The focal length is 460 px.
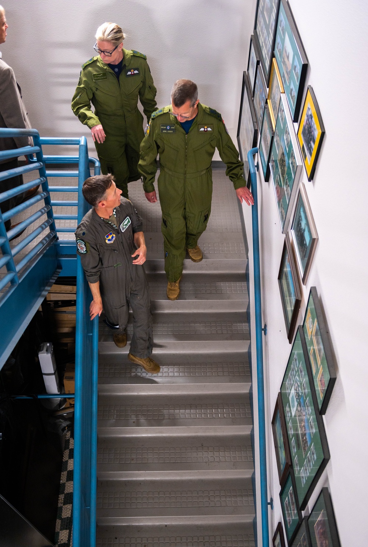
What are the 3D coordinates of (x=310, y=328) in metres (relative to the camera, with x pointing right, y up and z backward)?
(0.56, -0.24, -2.04)

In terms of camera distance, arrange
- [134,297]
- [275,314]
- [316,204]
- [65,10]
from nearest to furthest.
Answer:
[316,204] → [275,314] → [134,297] → [65,10]

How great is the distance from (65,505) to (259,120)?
152 inches

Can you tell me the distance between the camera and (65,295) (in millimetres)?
4816

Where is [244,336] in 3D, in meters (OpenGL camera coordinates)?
(0.55, -0.57, -4.19)

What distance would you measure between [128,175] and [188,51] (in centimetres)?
142

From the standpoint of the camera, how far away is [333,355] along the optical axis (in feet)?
5.73

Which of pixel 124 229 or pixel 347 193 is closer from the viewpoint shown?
pixel 347 193

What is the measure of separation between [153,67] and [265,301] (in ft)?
9.19

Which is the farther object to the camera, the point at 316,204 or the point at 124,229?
the point at 124,229

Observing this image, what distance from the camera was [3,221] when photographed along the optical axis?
2436mm

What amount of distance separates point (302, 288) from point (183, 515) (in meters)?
2.41

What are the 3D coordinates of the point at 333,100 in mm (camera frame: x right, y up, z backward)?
(573, 664, -1768)

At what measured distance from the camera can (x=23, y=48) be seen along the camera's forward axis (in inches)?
179

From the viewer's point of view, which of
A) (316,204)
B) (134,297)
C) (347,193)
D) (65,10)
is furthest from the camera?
(65,10)

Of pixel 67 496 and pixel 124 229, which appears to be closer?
pixel 124 229

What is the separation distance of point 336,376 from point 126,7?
4066 mm

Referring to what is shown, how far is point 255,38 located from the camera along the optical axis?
3.76 m

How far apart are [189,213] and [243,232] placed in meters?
1.01

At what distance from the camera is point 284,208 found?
2.63m

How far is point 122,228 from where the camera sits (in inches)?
125

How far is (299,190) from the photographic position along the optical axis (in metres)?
2.27

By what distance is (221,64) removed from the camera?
468 centimetres
